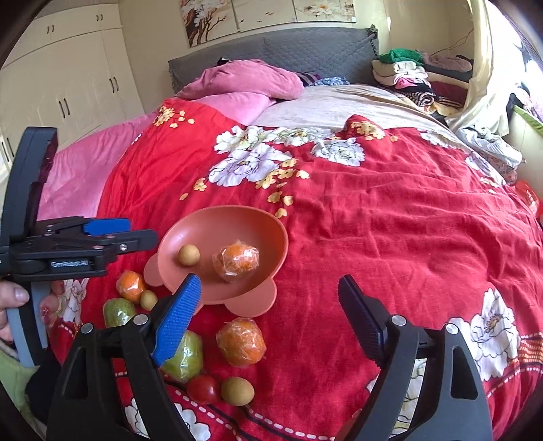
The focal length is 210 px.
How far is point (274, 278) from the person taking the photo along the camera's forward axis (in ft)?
0.656

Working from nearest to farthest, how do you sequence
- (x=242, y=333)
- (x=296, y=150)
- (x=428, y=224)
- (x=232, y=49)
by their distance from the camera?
(x=242, y=333)
(x=428, y=224)
(x=296, y=150)
(x=232, y=49)

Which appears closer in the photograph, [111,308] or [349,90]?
[111,308]

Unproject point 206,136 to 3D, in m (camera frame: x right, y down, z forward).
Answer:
(-0.152, -0.213, 0.465)

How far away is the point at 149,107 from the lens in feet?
7.043

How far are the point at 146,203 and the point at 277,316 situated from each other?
0.342 metres

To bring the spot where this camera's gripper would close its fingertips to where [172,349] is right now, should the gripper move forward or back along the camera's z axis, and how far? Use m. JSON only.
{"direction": "back", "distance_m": 0.061}

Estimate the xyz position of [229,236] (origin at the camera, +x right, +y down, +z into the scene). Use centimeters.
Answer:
(-4.8, 1.6, 25.5)

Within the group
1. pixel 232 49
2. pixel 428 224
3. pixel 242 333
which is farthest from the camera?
pixel 232 49

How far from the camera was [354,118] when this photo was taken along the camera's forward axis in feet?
1.445

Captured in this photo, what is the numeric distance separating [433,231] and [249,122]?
0.640 meters

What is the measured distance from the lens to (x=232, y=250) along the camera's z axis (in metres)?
0.194

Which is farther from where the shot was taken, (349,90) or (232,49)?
(232,49)

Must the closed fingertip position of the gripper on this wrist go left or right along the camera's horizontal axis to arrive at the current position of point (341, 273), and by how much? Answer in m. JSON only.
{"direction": "right", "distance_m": 0.067}

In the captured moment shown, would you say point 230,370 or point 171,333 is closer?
point 171,333

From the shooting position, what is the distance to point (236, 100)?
620mm

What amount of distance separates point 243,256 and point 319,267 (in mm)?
74

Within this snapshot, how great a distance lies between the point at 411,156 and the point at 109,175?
62.0 centimetres

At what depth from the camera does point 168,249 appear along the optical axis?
23.9 centimetres

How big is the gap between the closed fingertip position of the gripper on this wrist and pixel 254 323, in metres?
0.059

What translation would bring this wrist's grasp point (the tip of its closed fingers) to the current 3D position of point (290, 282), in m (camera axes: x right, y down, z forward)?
(0.019, 0.019, 0.061)

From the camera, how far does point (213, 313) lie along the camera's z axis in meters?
0.181

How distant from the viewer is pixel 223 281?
0.215 metres

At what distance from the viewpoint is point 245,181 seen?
33.6 cm

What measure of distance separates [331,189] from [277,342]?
21.1 cm

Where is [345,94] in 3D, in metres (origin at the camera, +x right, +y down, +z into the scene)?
(0.438, -0.740, 0.968)

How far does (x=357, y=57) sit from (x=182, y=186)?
6.420 ft
